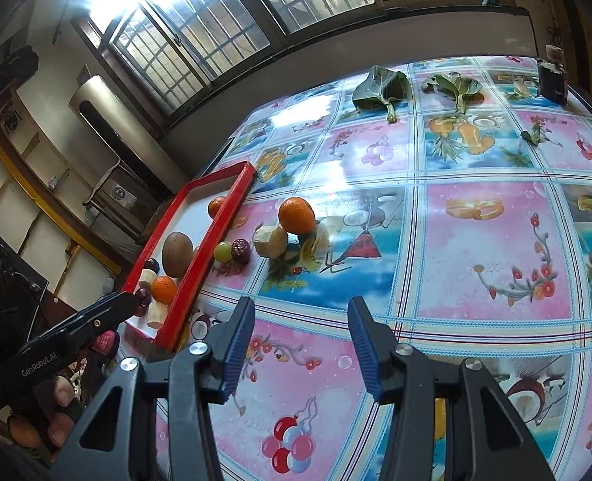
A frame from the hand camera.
The surface at (340,437) is at a depth of 0.1 m.
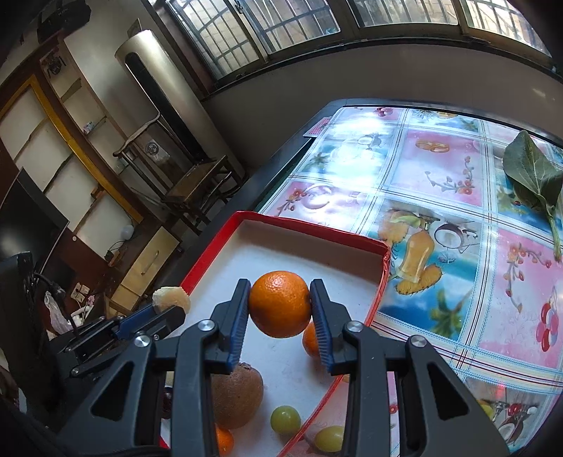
The surface at (167,161) is at a depth of 1.3 m.
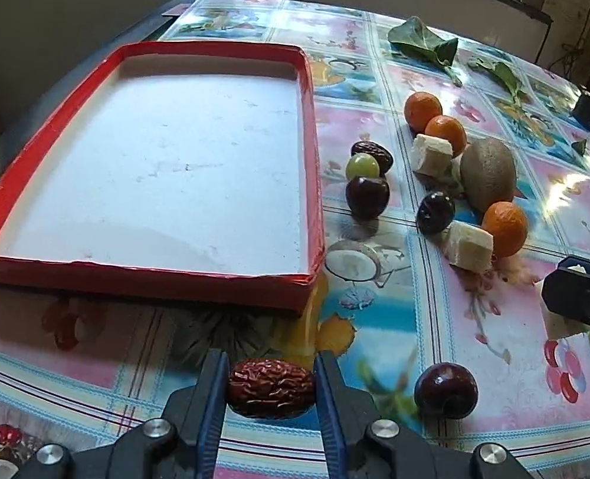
The surface at (243,217) is at a depth of 0.2 m.
